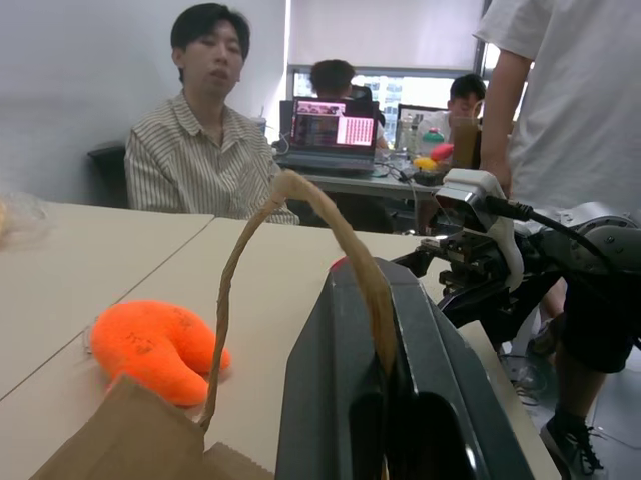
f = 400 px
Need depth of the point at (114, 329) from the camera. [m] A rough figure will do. 0.32
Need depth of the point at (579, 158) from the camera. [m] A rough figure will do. 0.82
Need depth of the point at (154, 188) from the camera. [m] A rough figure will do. 0.90
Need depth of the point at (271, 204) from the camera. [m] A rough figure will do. 0.11
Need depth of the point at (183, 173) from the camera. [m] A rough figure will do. 0.93
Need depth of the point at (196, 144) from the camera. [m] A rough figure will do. 0.94
